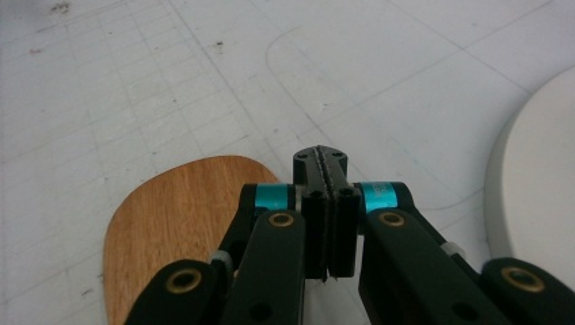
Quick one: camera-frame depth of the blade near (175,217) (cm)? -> 11.8 centimetres
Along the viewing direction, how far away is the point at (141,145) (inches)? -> 6.0 inches
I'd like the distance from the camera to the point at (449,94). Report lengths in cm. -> 14.8 centimetres
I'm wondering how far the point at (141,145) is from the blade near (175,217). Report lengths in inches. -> 2.2 inches
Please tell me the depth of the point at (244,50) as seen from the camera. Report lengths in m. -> 0.185 metres
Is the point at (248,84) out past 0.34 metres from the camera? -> nope
